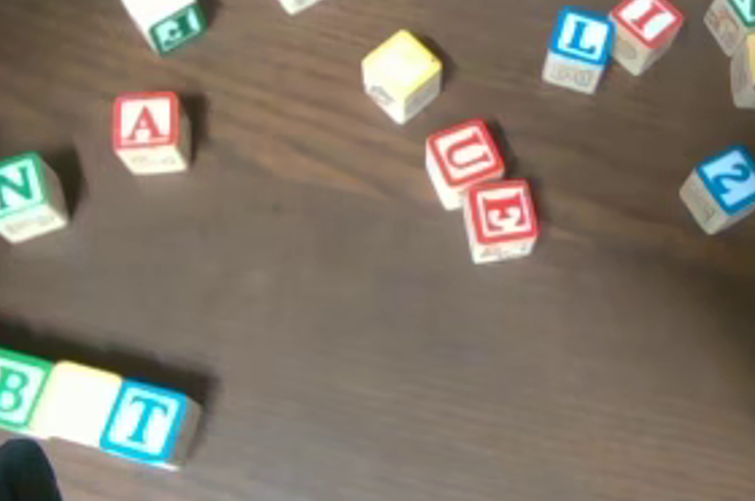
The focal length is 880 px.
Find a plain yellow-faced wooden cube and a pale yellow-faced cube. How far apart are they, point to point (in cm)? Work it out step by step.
Plain yellow-faced wooden cube: at (76, 399), depth ≈ 37.4 cm
Pale yellow-faced cube: at (400, 68), depth ≈ 44.7 cm
Offset in the image plane ≈ 20.1 cm
Depth offset = 44.7 - 37.4 = 7.3 cm
Total distance = sqrt(offset in the image plane^2 + depth offset^2) = sqrt(20.1^2 + 7.3^2) = 21.4 cm
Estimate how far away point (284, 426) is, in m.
0.406
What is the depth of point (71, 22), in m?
0.479
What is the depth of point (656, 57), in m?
0.490
